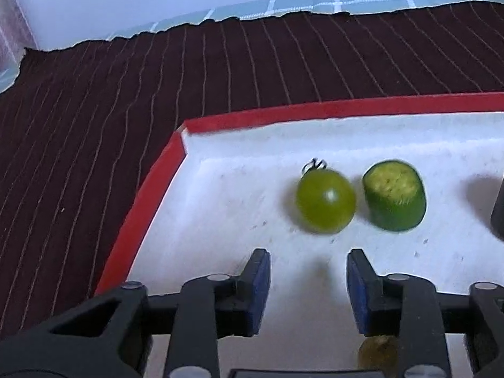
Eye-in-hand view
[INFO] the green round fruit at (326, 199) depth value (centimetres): 20
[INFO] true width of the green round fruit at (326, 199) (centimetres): 3
